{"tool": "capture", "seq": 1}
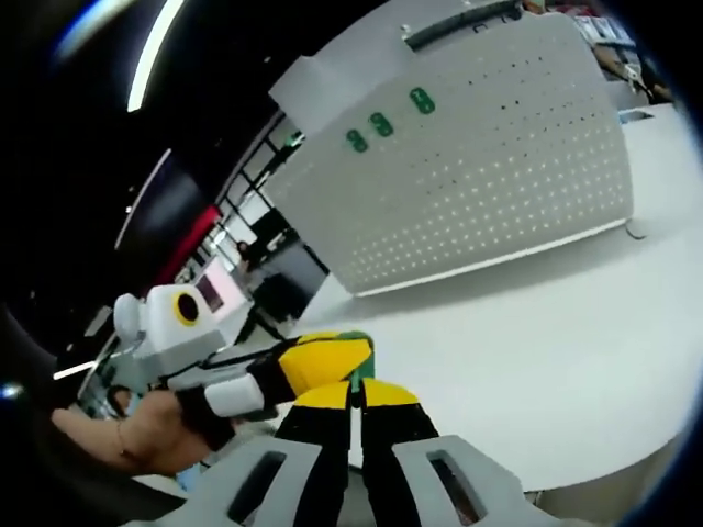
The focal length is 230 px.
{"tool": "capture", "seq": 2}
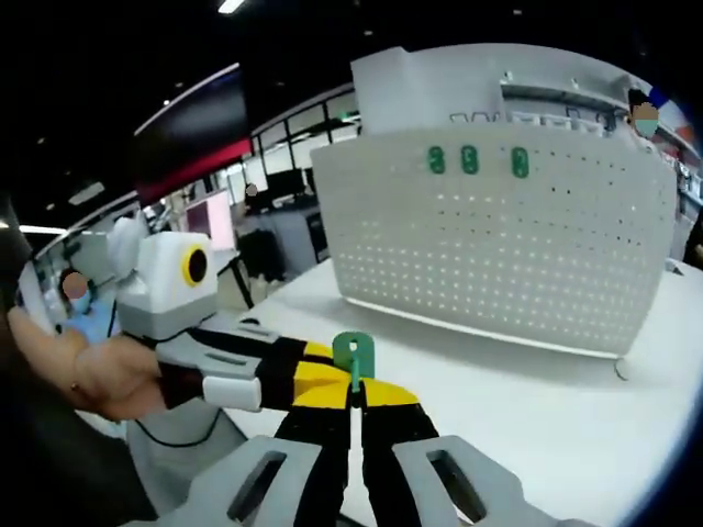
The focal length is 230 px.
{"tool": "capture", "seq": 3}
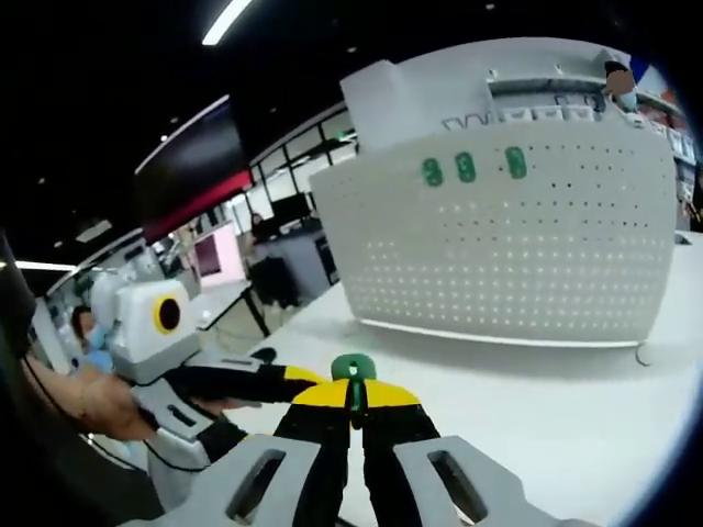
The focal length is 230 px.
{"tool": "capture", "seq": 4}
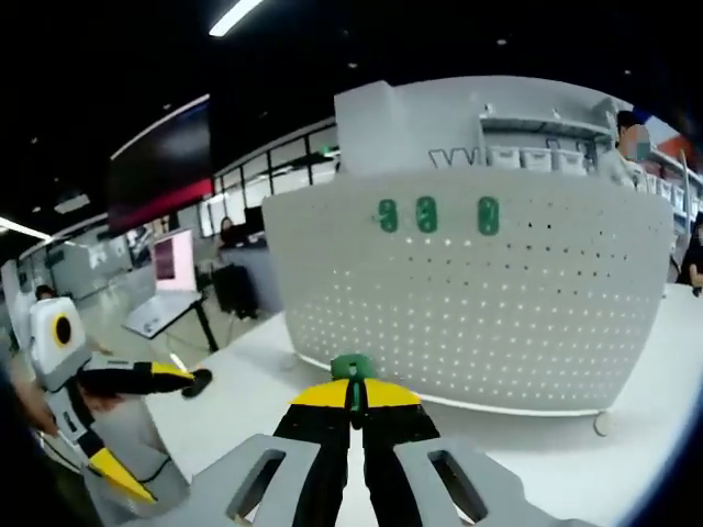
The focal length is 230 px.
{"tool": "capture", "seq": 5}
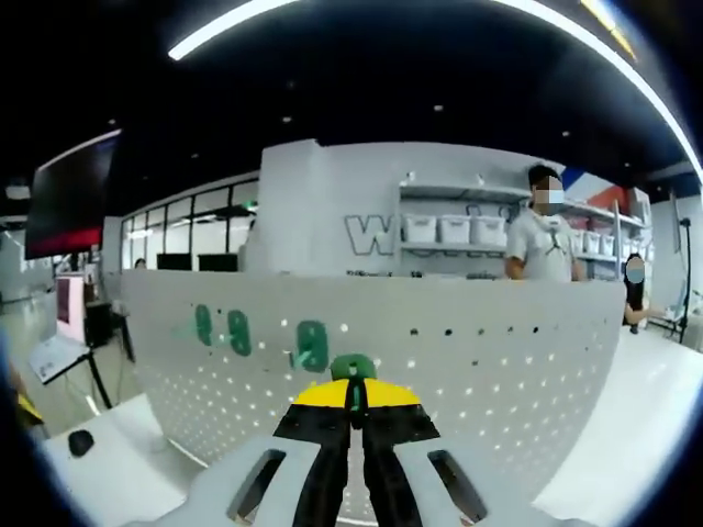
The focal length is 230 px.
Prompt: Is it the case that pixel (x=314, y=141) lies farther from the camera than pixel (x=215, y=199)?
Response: no

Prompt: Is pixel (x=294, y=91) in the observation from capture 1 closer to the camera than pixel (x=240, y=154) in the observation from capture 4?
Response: yes

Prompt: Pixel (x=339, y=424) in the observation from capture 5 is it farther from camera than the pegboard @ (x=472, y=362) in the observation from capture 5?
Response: no

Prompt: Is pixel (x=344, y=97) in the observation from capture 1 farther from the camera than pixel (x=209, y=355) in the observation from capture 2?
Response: yes

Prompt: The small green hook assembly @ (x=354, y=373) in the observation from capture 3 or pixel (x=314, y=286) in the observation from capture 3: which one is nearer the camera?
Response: the small green hook assembly @ (x=354, y=373) in the observation from capture 3

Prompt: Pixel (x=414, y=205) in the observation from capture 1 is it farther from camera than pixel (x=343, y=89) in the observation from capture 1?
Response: no

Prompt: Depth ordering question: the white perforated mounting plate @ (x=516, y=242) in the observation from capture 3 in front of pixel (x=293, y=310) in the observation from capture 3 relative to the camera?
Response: yes

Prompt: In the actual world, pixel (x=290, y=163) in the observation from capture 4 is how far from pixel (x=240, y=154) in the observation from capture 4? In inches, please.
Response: 50.1 inches

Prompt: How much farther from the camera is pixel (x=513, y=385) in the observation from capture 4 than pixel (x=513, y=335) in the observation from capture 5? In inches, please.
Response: 4.8 inches

